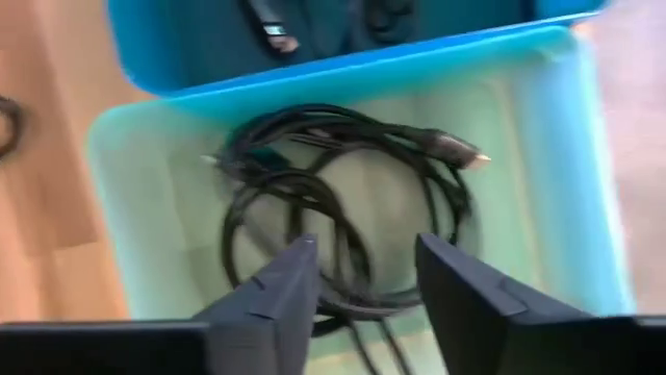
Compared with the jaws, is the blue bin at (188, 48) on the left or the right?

left

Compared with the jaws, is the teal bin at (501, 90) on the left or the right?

right

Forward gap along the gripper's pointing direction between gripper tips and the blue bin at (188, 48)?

14.0cm

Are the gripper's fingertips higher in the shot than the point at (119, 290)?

yes

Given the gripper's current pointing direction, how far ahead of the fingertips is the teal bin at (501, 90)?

14.8cm

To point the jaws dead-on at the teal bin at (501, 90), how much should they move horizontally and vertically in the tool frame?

10.2cm right, 3.7cm up

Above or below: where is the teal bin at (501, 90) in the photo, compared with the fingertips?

above

